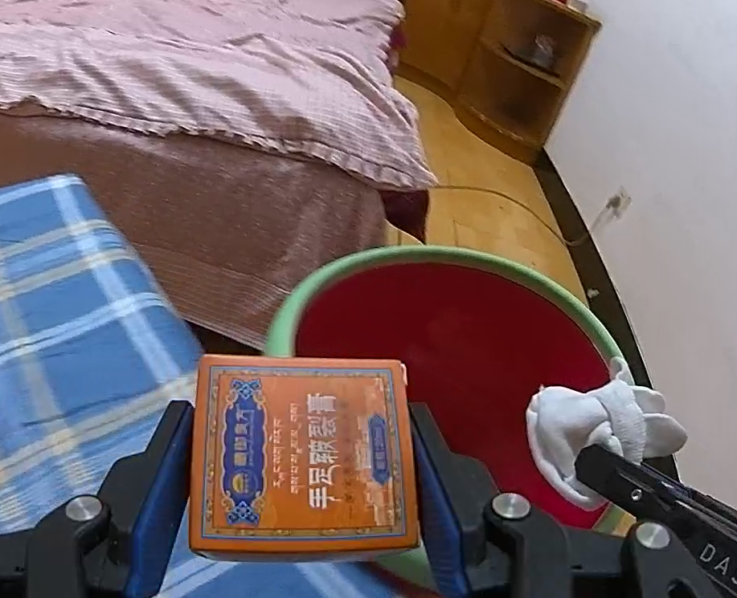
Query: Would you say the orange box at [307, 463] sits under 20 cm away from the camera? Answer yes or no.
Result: yes
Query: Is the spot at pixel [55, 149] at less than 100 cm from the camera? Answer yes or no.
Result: yes
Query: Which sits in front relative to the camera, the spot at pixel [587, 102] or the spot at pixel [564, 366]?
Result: The spot at pixel [564, 366], by the look of it.
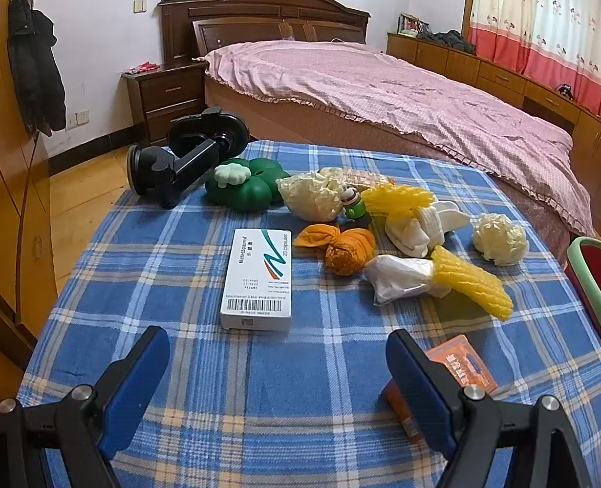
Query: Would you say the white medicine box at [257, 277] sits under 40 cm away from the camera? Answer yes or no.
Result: yes
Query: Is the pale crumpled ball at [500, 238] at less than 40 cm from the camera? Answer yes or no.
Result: yes
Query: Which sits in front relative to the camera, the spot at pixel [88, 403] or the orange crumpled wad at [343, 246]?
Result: The spot at pixel [88, 403], by the look of it.
